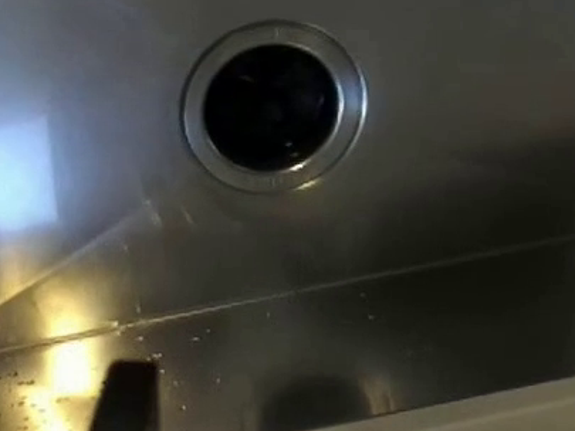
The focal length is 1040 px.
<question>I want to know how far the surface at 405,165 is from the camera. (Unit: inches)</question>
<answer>28.0 inches</answer>
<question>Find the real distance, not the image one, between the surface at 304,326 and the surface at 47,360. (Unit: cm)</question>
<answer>18.0 centimeters</answer>
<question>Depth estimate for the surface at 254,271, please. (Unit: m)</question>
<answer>0.725 meters</answer>
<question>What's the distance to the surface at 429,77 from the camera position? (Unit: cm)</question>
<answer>68.2 centimeters</answer>
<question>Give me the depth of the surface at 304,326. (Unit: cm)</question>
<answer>71.4 centimeters</answer>
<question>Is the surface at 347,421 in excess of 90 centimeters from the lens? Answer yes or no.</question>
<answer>no</answer>
